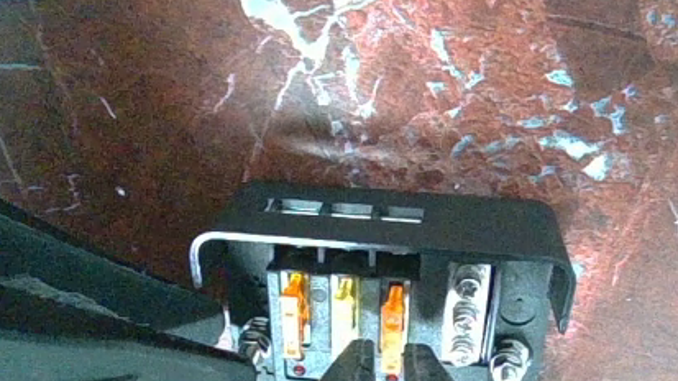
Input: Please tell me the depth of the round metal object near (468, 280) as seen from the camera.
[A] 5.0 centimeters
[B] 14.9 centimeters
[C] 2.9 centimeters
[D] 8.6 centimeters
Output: [B] 14.9 centimeters
